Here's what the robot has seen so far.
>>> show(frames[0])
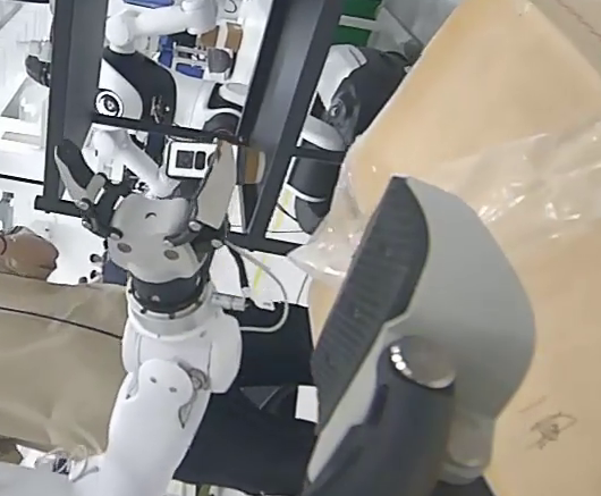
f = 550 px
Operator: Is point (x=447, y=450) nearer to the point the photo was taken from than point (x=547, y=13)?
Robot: yep
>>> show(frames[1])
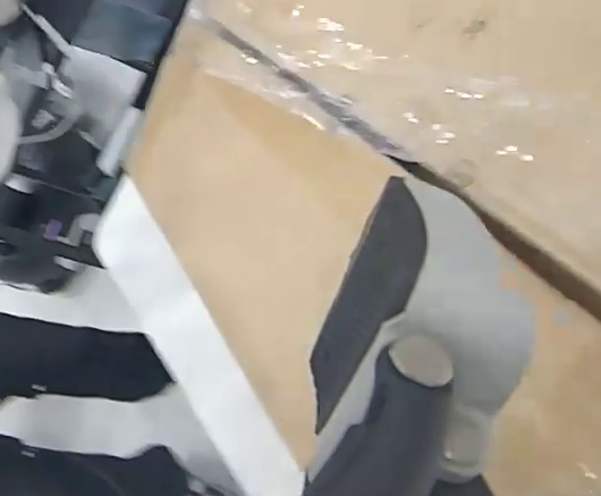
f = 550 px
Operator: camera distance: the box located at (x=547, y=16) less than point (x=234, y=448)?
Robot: yep
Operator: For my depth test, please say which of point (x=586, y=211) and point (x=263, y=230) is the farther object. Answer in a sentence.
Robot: Of the two, point (x=586, y=211) and point (x=263, y=230), the farther is point (x=263, y=230).
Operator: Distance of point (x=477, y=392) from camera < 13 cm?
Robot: yep
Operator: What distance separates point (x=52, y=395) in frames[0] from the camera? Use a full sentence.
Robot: The distance from the camera to point (x=52, y=395) in frames[0] comes out to 88.6 cm.
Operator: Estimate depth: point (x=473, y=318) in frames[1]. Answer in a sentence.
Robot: Looking through the camera, point (x=473, y=318) in frames[1] is about 9.1 cm away.
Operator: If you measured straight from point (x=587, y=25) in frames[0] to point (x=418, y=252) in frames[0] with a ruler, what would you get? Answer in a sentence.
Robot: The distance separating point (x=587, y=25) in frames[0] and point (x=418, y=252) in frames[0] is roughly 15.6 cm.
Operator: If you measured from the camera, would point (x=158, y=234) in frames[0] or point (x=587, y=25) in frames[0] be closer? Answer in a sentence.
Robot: In the comparison between point (x=158, y=234) in frames[0] and point (x=587, y=25) in frames[0], the closer to the camera is point (x=587, y=25) in frames[0].
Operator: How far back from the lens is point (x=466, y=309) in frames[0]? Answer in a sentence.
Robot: The distance from the camera to point (x=466, y=309) in frames[0] is 9.2 cm.
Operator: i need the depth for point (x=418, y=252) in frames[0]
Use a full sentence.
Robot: The distance from the camera to point (x=418, y=252) in frames[0] comes out to 9.6 cm.
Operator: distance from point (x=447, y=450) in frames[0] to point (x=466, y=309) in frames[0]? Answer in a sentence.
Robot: The segment joining point (x=447, y=450) in frames[0] and point (x=466, y=309) in frames[0] has a length of 2.0 cm.
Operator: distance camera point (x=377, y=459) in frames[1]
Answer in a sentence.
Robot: Point (x=377, y=459) in frames[1] lies at roughly 7.6 cm from the camera.
